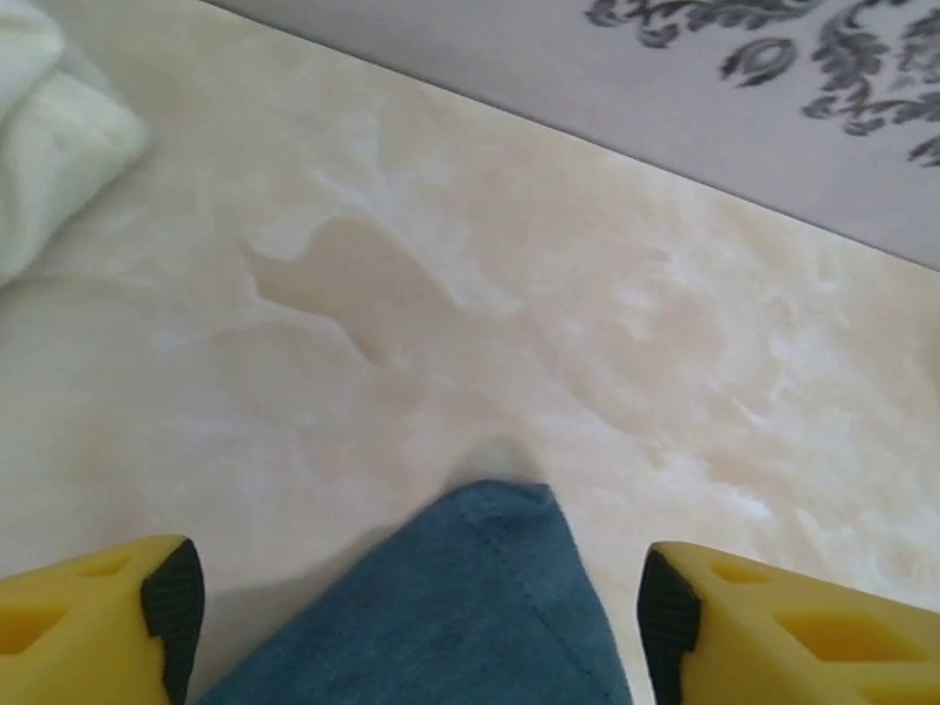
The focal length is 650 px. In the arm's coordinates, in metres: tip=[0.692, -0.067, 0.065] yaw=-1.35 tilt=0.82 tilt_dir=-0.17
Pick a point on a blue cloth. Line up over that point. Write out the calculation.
Blue cloth: at (468, 622)
Going straight down, the gripper lands at: (346, 559)
Error right in the picture ≈ 0.022 m
Error up in the picture ≈ -0.011 m
Picture right, in the arm's axes = (cos(yaw), sin(yaw)) = (cos(-1.35), sin(-1.35)) = (0.219, -0.976)
Picture up, in the arm's axes = (-sin(yaw), cos(yaw)) = (0.976, 0.219)
Move = error right × picture right + error up × picture up = 0.022 × (0.219, -0.976) + (-0.011) × (0.976, 0.219) = (-0.006, -0.024) m
New position = tip + move = (0.692, -0.067) + (-0.006, -0.024) = (0.686, -0.091) m
Distance to move = √((-0.006)² + (-0.024)²) = 0.025 m
Lined up already (within 0.02 m)? 0.025 ≥ 0.02, so no
